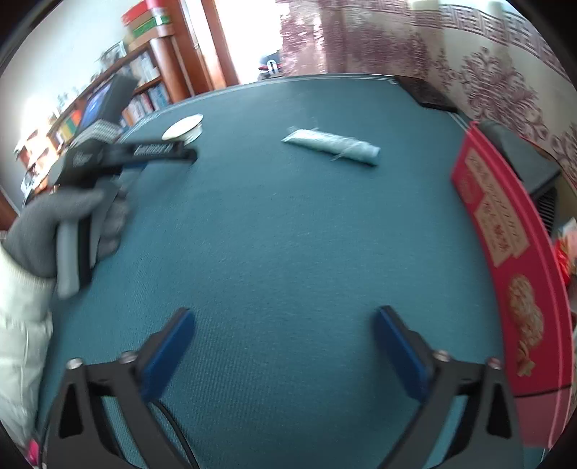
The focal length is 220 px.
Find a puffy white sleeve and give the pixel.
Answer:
[20,325]

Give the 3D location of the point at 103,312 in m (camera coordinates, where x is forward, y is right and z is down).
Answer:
(0.148, -0.169, 0.062)

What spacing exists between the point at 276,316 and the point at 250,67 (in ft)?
10.84

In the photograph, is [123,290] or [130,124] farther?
[130,124]

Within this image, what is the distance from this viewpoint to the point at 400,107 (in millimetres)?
251

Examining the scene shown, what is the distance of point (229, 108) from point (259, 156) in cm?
20.2

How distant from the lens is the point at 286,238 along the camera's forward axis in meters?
0.16

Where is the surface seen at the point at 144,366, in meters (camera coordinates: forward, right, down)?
(0.062, -0.053, 0.045)

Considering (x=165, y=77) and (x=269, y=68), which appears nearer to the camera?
(x=165, y=77)

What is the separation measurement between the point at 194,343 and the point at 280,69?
328.9 centimetres

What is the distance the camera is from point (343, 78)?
13.71 inches

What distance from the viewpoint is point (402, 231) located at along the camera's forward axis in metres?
0.14

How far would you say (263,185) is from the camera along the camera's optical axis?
0.636 ft

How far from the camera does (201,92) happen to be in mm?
1107

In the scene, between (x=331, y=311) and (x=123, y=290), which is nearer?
(x=331, y=311)

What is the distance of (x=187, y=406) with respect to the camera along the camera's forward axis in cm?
10.0

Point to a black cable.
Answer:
(177, 429)

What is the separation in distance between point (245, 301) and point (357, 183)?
13.1cm

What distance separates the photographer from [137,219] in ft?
0.69
